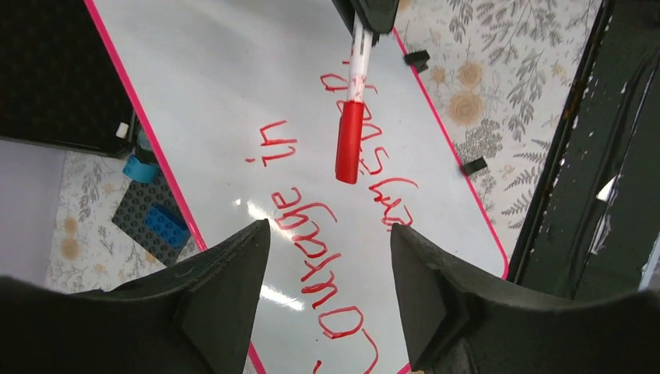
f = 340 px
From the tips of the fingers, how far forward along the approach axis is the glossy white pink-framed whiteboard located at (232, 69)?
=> about 0.192 m
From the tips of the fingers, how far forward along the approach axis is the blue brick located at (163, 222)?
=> about 0.198 m
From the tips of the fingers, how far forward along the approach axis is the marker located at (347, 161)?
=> about 0.037 m
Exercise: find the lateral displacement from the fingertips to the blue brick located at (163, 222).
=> left by 0.245 m
